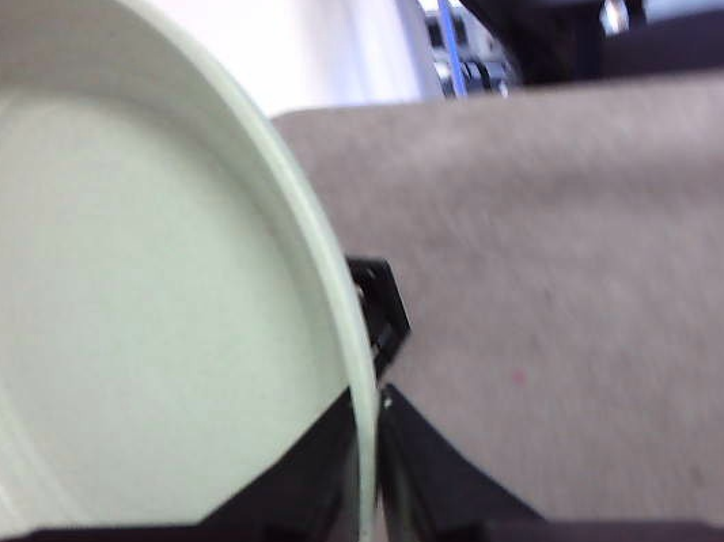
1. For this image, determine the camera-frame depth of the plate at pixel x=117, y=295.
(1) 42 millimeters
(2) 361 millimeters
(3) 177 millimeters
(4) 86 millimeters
(3) 177 millimeters
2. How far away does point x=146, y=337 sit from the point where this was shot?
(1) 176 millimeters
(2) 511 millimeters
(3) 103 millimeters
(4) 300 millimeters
(1) 176 millimeters
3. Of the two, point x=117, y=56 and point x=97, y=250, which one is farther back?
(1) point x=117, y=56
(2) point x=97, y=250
(2) point x=97, y=250
